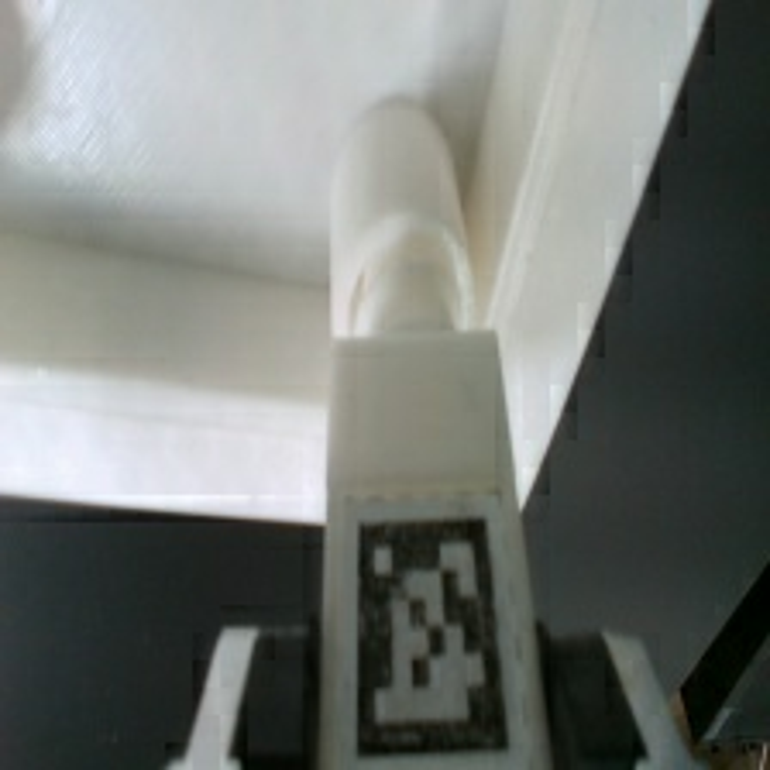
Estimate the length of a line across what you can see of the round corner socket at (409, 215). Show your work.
True span ≈ 2.9 cm
Edges: (333, 220), (460, 213)
Span in pixels = √((460 − 333)² + (220 − 213)²) = 127 px
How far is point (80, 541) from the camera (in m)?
0.191
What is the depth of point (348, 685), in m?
0.070
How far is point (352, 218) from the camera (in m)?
0.119
